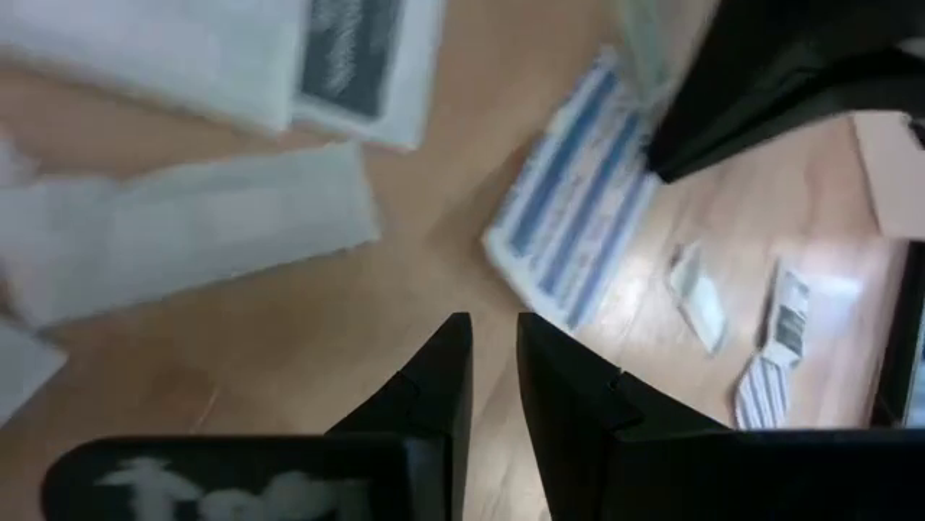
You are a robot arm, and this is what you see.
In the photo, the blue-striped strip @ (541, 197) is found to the right of the gripper.
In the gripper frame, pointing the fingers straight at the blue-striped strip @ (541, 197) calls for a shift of 0.5in right and 0.9in up.
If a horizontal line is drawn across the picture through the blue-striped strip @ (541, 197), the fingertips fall below it.
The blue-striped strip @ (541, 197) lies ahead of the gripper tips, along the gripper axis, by 1.5in.
